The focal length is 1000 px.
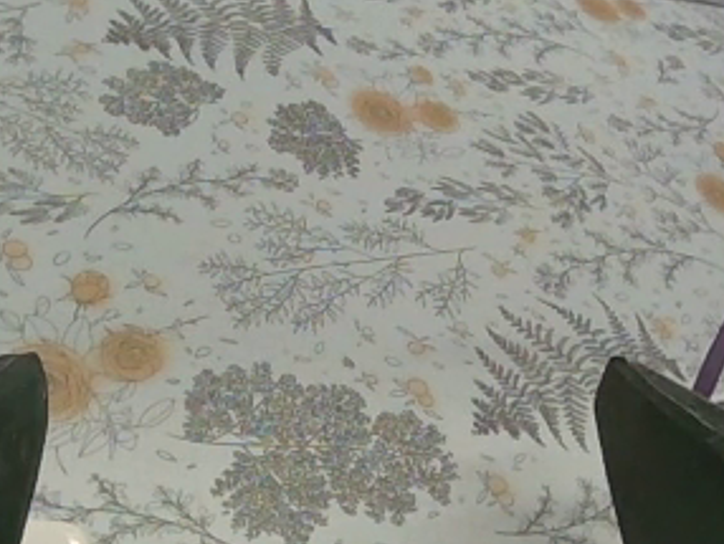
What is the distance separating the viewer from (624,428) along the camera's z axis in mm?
139

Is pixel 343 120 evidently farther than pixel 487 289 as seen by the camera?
Yes

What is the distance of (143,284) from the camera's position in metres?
0.465

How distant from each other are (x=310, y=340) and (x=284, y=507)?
3.58 inches

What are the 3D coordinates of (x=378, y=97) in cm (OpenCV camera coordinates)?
(1.0, -10.9, 62.3)

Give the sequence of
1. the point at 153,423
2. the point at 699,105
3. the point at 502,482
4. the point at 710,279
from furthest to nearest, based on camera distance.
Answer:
the point at 699,105, the point at 710,279, the point at 502,482, the point at 153,423

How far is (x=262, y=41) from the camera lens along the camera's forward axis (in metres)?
0.613

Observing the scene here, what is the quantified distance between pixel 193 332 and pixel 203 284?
29 millimetres

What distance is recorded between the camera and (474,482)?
46.9cm

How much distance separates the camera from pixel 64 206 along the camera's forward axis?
1.557 feet

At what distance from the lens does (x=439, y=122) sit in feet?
2.071

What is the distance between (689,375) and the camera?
0.574m

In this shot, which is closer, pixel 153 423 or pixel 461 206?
pixel 153 423

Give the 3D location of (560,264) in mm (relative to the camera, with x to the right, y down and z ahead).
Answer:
(117, -5, 592)

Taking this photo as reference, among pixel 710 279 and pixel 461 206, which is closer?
pixel 461 206

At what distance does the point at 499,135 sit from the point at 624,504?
0.526 metres

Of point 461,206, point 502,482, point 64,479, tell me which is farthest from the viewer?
point 461,206

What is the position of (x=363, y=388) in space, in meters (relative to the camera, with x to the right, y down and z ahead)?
(0.000, 0.056, 0.478)

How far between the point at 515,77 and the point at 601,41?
119 mm

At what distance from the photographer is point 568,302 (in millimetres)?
573

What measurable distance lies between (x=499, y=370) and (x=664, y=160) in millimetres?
268

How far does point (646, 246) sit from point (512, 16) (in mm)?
221

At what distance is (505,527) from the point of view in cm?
46.0
